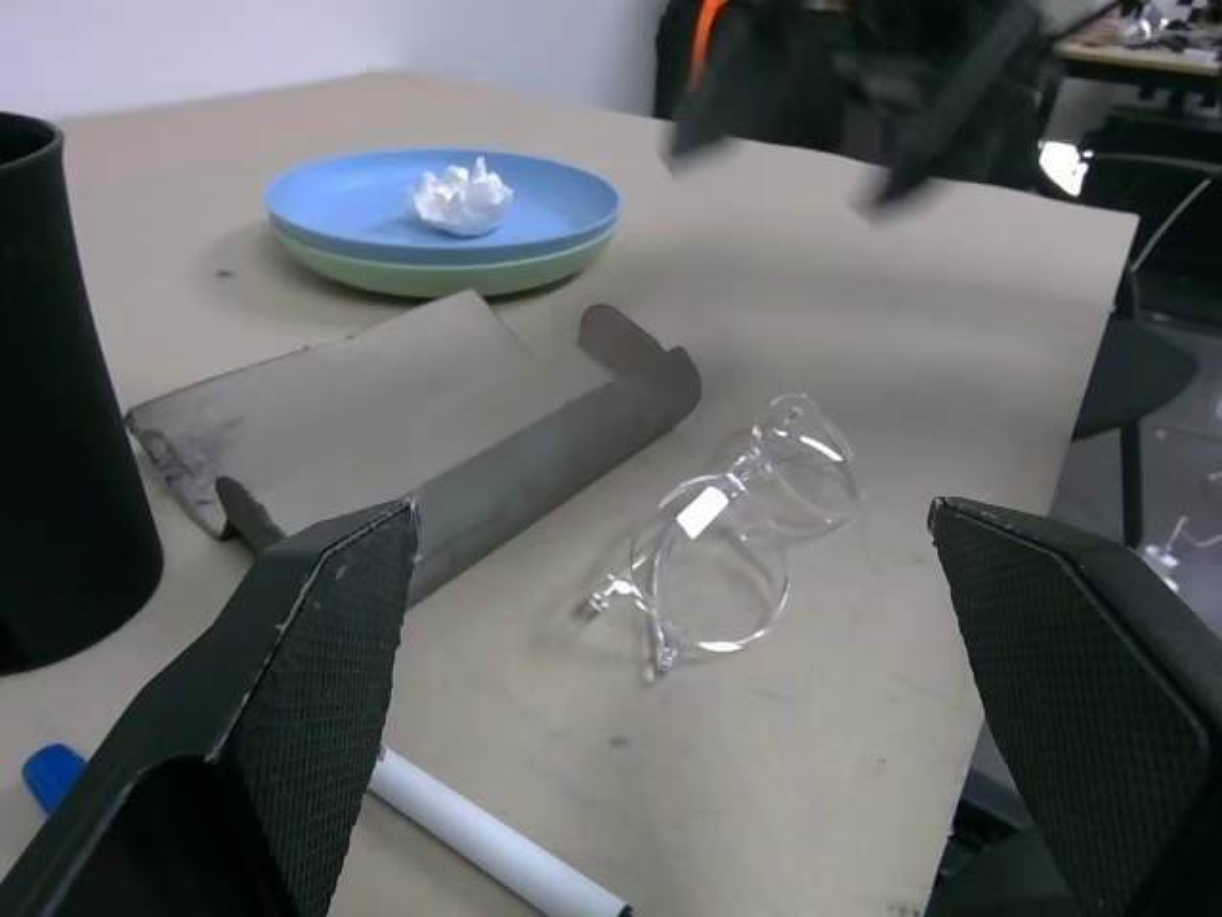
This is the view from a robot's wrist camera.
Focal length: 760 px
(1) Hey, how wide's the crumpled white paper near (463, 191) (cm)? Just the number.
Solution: 4.6
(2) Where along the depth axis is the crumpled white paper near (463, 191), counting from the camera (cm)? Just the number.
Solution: 43.3
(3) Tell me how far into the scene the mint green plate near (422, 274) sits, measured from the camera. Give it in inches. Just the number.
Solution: 14.6
